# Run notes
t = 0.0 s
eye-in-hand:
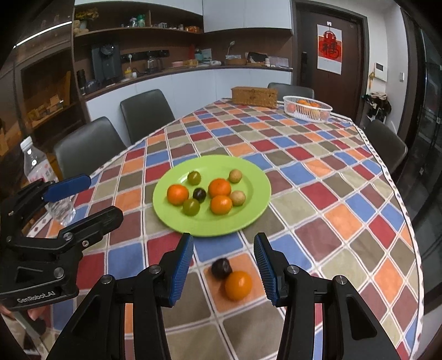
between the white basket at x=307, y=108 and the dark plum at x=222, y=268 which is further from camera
white basket
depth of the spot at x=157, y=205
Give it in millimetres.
284
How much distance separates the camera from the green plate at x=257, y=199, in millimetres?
288
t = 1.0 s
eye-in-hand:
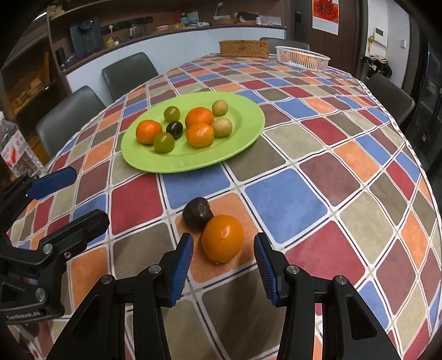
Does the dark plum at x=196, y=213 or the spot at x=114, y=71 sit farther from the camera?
spot at x=114, y=71
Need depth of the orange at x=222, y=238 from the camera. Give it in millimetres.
119
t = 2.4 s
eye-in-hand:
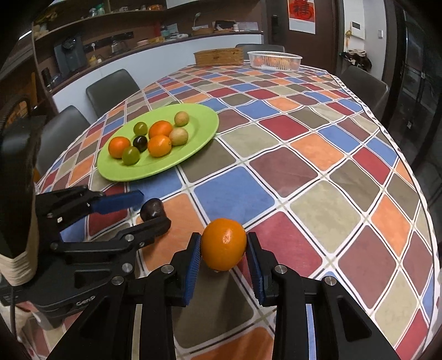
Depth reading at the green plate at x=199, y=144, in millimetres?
213
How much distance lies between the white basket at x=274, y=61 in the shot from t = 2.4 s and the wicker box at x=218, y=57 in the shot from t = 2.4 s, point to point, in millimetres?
305
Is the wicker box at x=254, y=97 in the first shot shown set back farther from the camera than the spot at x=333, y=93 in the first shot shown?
no
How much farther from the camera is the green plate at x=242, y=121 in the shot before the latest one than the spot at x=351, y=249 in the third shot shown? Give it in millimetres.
105
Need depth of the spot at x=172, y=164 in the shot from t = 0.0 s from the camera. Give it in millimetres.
419
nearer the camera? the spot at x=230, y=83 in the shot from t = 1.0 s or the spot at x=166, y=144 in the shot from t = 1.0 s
spot at x=166, y=144 in the shot from t = 1.0 s
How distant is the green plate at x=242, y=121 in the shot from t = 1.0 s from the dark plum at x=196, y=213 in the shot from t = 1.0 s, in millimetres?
157
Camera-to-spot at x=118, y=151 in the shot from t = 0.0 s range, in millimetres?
765
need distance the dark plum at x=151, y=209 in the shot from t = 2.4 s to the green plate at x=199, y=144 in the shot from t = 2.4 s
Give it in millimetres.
105
